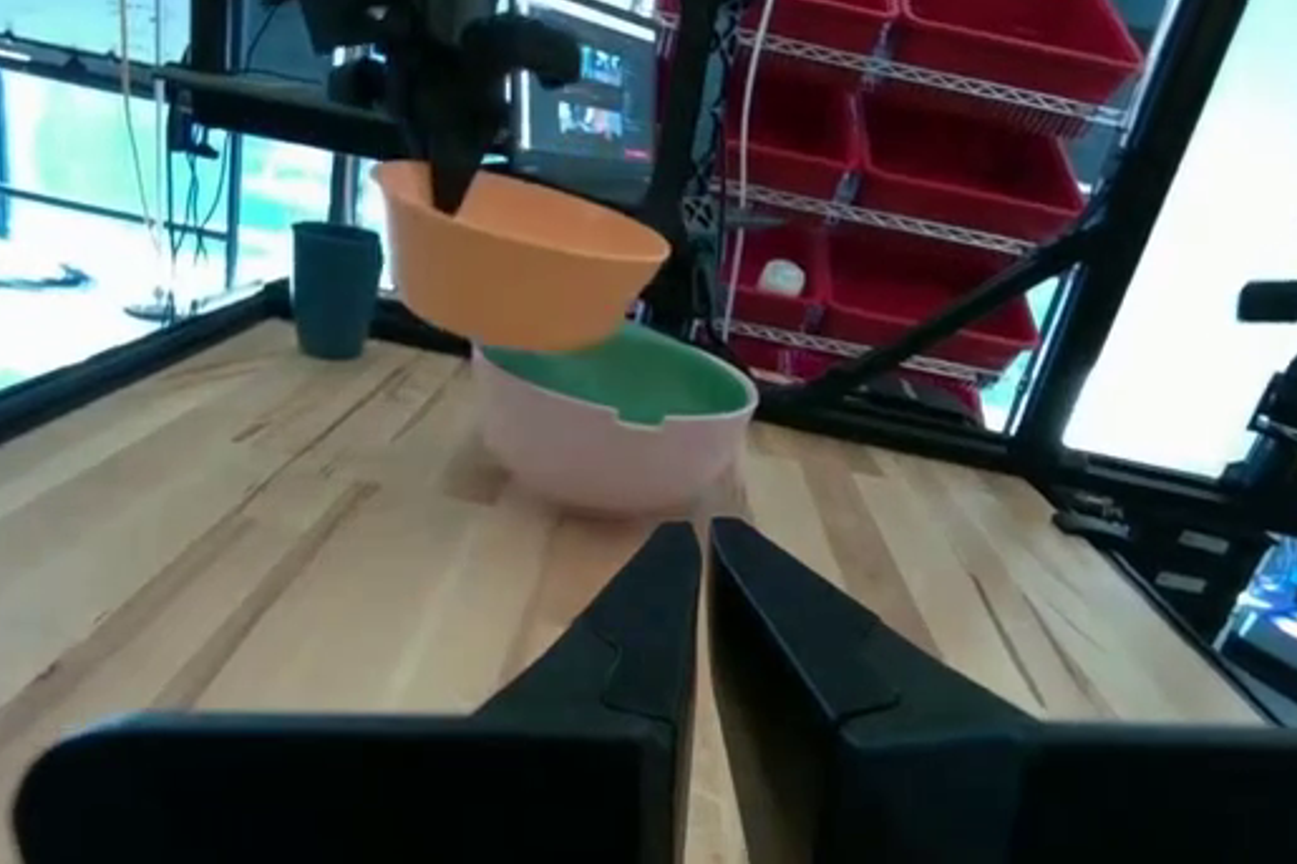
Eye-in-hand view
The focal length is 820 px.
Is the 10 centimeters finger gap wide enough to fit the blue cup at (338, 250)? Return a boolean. True
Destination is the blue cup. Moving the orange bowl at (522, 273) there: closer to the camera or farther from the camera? Farther.
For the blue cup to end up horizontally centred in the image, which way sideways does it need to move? Right.
